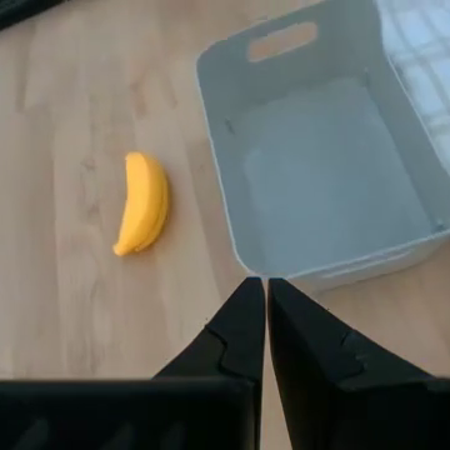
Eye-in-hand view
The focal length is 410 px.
Input: In this photo, which edge of the banana located at x=144, y=204 faces toward the tupperware located at x=335, y=175: left or right?
Output: Right
Input: If the two objects switched spots, which would shift left in the camera's view, the banana located at x=144, y=204 or the tupperware located at x=335, y=175?
Output: The tupperware
